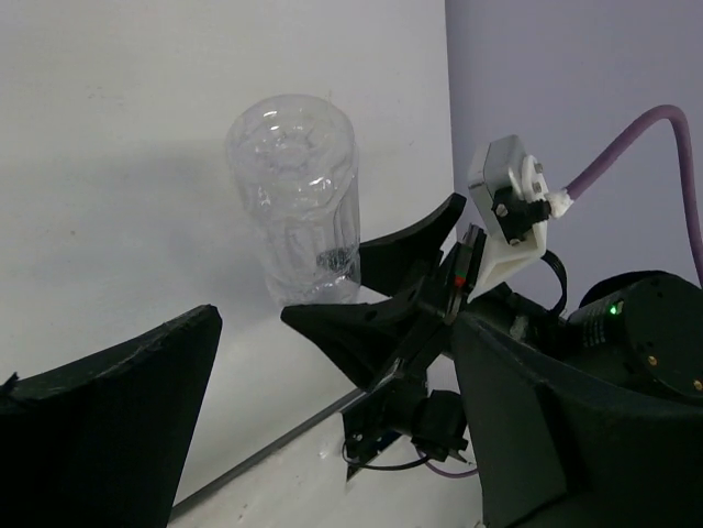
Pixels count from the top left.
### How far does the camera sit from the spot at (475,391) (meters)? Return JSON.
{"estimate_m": 0.120}

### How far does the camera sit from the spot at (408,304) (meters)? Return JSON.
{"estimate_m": 0.227}

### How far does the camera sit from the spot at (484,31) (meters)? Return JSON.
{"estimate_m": 0.718}

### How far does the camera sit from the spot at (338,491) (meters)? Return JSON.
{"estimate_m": 0.599}

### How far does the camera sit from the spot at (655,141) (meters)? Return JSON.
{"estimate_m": 0.601}

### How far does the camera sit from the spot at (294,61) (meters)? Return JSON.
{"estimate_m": 0.484}

